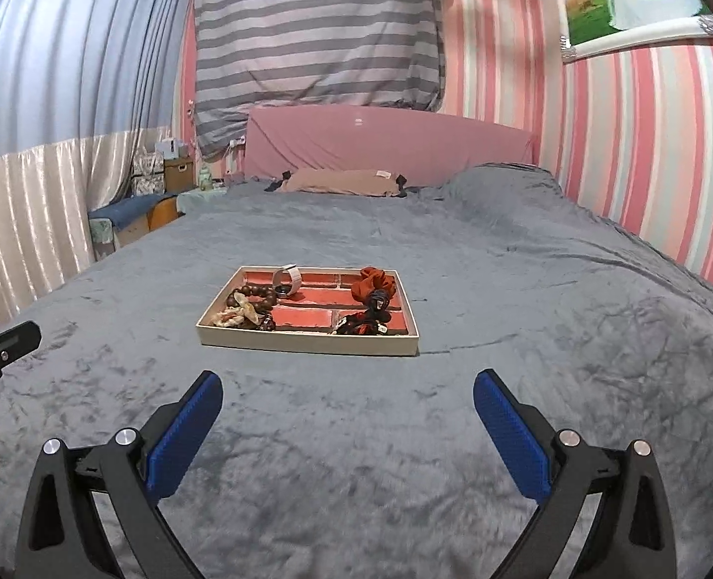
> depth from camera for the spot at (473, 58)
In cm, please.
156.5 cm.
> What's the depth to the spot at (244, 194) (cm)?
147.4 cm.
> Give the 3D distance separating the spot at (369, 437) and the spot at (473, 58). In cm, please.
231.8 cm.
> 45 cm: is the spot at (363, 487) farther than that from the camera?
No.
